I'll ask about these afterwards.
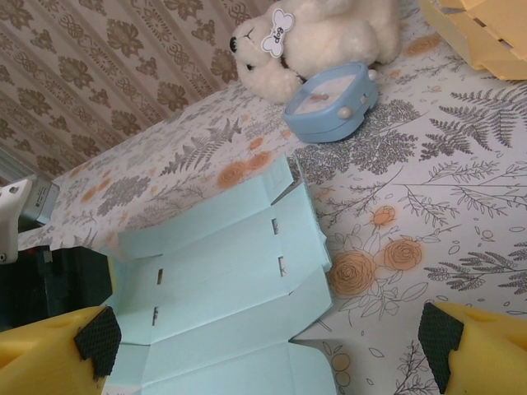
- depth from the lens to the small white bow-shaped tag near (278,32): 39.6 centimeters
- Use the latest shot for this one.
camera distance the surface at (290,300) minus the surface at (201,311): -4.0 centimeters
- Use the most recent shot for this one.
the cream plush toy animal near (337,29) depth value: 36.0 centimeters
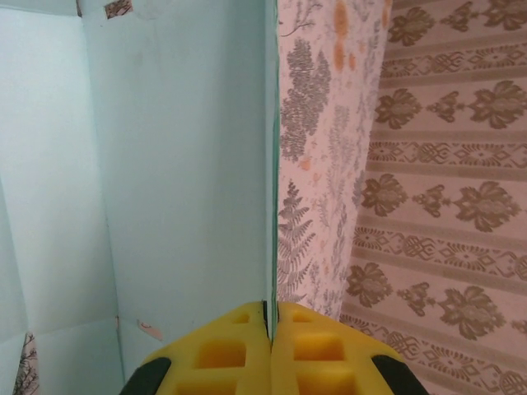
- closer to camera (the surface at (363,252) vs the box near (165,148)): the box near (165,148)
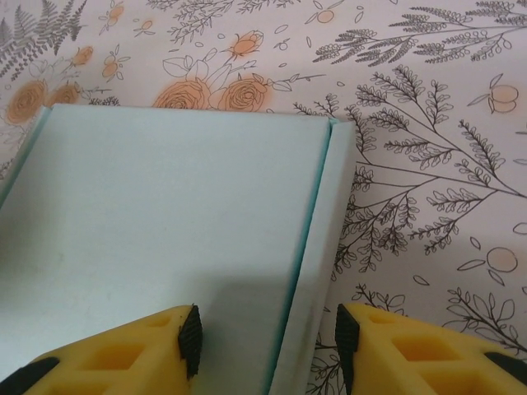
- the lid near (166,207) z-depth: 11.8 centimeters
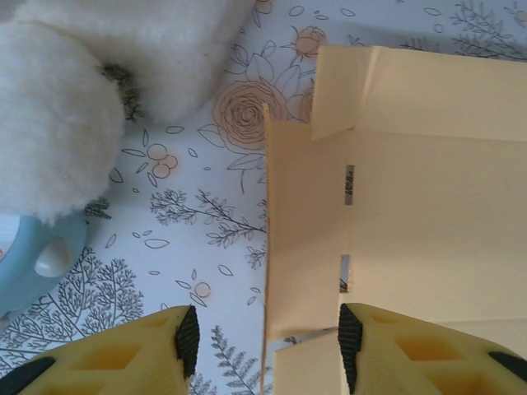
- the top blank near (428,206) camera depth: 17.6 centimeters
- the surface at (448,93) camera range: 15.6 centimeters
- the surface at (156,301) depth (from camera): 15.4 centimeters
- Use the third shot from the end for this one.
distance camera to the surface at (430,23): 50.7 centimeters
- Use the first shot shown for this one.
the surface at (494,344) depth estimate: 6.5 centimeters
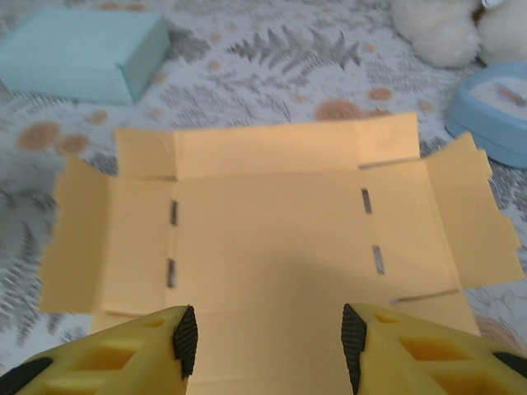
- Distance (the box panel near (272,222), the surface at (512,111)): 21.8 centimeters
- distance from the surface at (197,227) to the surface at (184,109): 13.8 centimeters
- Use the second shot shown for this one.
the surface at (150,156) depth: 17.9 centimeters
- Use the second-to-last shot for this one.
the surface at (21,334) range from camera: 14.3 centimeters
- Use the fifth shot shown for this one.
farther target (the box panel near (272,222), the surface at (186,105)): the surface at (186,105)
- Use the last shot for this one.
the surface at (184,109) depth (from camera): 32.4 centimeters
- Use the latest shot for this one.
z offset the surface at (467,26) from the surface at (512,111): 4.6 centimeters
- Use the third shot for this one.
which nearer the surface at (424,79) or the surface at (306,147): the surface at (306,147)
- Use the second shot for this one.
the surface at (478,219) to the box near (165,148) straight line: 43.0 centimeters
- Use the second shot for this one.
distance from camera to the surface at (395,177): 50.0 centimeters
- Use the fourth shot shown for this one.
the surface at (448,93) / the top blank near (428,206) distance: 5.9 centimeters
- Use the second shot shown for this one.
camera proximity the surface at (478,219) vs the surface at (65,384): the surface at (65,384)
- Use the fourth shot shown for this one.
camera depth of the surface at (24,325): 14.4 centimeters
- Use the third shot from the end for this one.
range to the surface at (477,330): 10.7 centimeters
